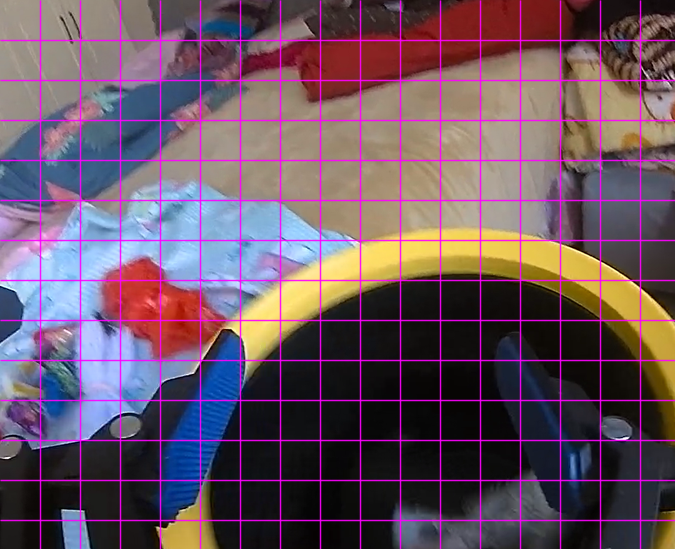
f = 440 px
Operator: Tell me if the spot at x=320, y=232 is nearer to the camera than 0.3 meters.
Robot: no
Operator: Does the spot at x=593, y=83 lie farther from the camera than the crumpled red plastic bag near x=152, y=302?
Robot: yes
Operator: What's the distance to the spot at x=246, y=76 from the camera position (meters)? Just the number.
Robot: 1.335
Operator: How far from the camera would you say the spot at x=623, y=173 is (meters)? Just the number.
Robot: 0.584
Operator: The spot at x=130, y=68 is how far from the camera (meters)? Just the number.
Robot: 1.325
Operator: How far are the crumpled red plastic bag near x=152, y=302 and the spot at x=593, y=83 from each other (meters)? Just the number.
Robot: 0.677
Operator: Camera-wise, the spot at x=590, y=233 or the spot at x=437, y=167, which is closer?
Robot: spot at x=437, y=167
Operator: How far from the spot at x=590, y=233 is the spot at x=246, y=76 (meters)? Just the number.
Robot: 1.168
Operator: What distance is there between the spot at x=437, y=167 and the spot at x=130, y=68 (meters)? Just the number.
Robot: 1.367
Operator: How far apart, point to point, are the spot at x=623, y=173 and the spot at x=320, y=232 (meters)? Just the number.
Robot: 0.529
